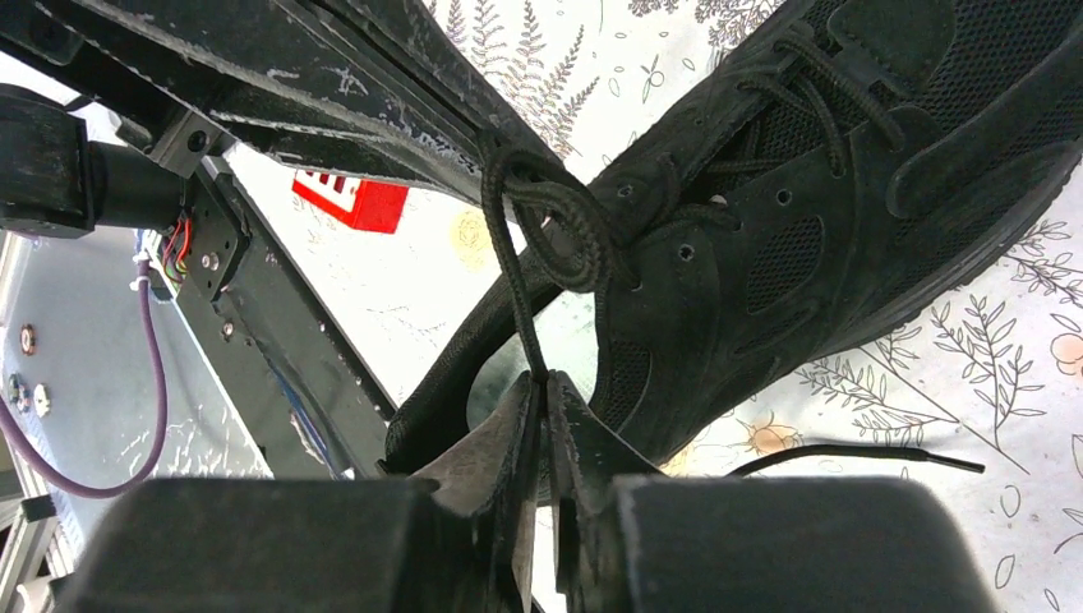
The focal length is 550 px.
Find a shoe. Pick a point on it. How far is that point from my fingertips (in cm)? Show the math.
Where the fingertips would meet: pixel (543, 380), depth ≈ 14.9 cm
Shoe: pixel (847, 171), depth ≈ 14.4 cm
Forward = object depth − fingertip depth = 14.4 − 14.9 = -0.5 cm
Right of the fingertips ≈ 8.0 cm
Down from the fingertips ≈ -5.5 cm
Total distance = √(forward² + right² + down²) = √((-0.5)² + 8.0² + (-5.5)²) = 9.7 cm
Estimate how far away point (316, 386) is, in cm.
37.9
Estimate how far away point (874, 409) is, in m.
0.207
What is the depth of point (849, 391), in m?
0.211
